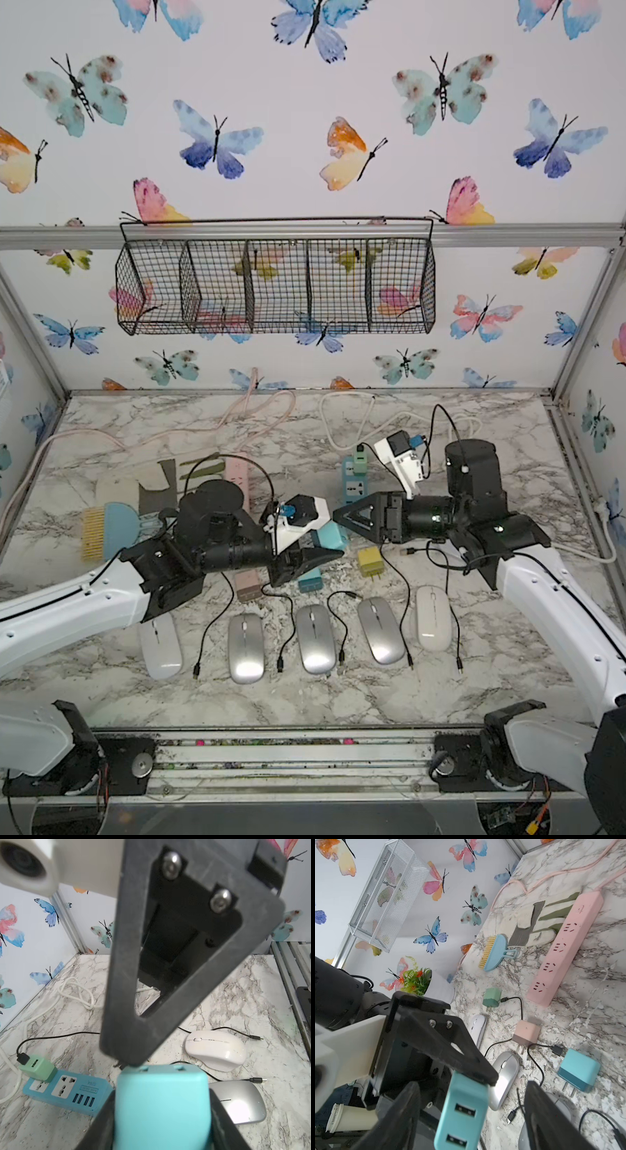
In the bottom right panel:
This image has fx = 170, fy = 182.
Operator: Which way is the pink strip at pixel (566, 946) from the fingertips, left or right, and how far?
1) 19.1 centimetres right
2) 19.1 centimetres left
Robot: 1
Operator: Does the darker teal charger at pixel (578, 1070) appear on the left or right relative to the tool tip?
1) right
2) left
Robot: 1
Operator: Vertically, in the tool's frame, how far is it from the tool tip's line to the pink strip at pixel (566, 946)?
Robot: 1.3 centimetres up.
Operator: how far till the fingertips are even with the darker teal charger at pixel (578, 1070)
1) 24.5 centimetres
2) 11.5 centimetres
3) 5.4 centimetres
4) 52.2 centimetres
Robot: 2
